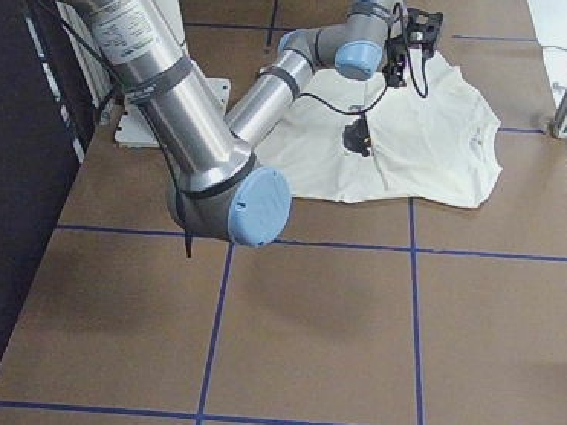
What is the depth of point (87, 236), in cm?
125.6
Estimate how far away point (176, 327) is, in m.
1.12
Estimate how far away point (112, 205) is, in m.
1.31
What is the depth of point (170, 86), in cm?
68.2
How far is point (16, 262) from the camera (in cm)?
119.3
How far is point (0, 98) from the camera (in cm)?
107.3
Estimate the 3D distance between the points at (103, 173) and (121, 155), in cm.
7.2
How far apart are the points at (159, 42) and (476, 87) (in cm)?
111.4
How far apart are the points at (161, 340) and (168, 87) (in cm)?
57.5
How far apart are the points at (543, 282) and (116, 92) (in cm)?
110.8
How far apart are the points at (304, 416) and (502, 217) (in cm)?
64.8
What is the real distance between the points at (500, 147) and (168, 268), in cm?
86.6
